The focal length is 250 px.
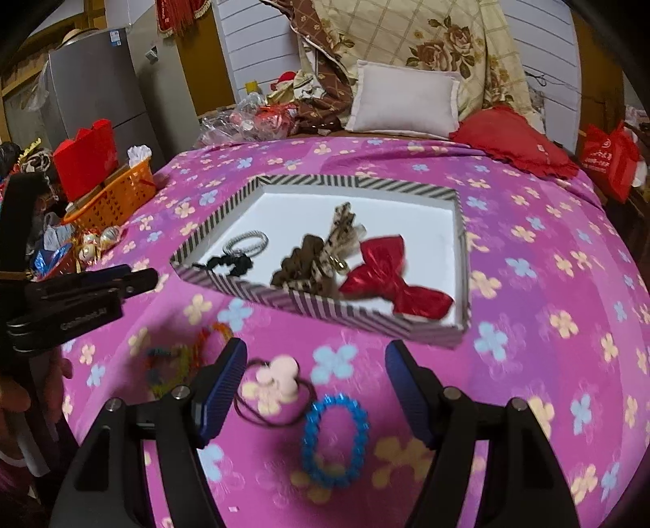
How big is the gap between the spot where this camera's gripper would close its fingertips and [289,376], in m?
0.073

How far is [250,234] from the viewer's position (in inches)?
13.17

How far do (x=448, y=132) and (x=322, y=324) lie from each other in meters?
0.799

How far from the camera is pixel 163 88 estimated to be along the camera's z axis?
42.80 inches

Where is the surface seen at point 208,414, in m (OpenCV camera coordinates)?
(-0.035, 0.046, 0.068)

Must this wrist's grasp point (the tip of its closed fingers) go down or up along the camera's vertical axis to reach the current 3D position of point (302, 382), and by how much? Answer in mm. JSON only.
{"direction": "down", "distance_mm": 46}

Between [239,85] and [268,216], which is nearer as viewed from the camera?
[268,216]

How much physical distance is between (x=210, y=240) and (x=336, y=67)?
0.885 meters

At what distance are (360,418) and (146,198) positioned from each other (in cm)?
74.9

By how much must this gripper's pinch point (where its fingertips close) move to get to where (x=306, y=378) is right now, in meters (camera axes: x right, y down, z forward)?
(-0.007, 0.045, 0.059)

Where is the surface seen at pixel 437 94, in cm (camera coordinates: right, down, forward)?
(44.8, -66.6, 63.2)

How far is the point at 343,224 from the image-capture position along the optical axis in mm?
271

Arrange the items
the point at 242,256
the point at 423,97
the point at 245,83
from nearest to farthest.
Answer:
the point at 242,256
the point at 423,97
the point at 245,83

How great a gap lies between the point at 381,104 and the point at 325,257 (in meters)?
0.792

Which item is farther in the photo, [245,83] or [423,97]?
[245,83]

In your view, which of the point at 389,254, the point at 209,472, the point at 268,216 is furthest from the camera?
the point at 268,216

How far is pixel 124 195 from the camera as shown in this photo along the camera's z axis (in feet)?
1.661

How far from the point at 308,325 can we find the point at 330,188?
23.5 centimetres

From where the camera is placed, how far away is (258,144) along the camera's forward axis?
72.7 cm

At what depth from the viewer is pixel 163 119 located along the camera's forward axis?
1274mm

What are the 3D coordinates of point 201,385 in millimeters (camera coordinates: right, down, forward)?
(-41, 39, 78)

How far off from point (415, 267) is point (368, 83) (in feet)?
2.921

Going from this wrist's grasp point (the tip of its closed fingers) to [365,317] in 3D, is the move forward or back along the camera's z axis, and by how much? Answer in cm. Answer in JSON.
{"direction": "forward", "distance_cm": 6.2}

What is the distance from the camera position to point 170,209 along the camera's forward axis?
0.448m

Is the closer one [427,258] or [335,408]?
[335,408]

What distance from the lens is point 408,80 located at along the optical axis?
661mm

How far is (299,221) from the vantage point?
34.3 centimetres
